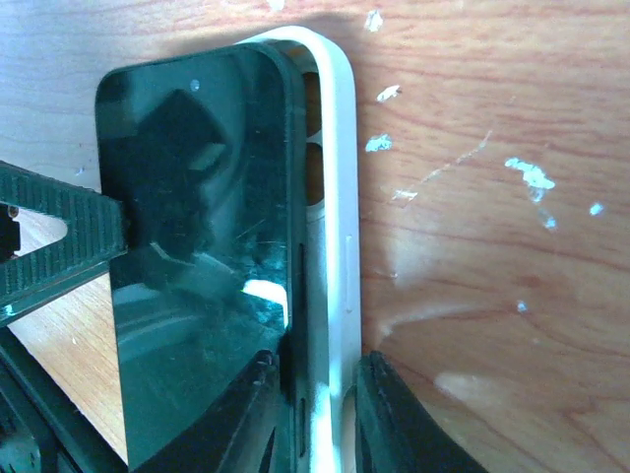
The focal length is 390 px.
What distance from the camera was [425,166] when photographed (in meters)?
0.084

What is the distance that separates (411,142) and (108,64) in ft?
0.444

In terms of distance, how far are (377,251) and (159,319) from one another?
0.069m

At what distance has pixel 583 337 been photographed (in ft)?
0.232

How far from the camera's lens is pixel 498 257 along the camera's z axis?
0.078m

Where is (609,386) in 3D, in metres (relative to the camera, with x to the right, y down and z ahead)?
(0.054, 0.028, 0.069)

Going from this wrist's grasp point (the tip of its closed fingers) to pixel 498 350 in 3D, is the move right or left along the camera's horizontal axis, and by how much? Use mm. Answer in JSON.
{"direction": "right", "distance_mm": 37}

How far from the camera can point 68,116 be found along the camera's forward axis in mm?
180

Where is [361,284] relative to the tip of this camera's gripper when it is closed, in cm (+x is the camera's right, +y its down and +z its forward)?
(1.0, -2.0, 0.1)

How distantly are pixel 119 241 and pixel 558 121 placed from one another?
113 mm

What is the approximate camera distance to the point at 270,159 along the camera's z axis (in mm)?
87

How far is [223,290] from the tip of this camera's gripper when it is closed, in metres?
0.031

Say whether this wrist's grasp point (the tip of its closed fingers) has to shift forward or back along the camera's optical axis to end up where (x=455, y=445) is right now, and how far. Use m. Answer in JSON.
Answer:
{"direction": "back", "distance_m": 0.041}

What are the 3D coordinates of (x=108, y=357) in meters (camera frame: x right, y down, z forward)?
(-0.100, 0.059, 0.185)

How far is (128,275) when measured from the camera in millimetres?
121

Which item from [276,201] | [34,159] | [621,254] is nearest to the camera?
[621,254]

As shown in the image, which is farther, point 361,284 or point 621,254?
point 361,284

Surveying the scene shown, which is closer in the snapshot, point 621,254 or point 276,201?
point 621,254

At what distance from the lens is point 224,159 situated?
0.094 m

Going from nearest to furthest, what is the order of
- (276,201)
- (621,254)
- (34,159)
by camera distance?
1. (621,254)
2. (276,201)
3. (34,159)

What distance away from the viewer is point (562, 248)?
0.071 m

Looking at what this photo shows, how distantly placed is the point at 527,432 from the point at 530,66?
7.2cm

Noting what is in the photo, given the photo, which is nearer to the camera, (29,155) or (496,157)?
(496,157)

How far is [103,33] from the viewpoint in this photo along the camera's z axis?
6.08 inches

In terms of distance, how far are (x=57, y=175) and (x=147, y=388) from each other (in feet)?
0.435

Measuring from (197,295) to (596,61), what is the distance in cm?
10.1

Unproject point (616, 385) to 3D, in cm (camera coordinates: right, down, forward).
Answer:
(5.4, 2.7, 6.9)
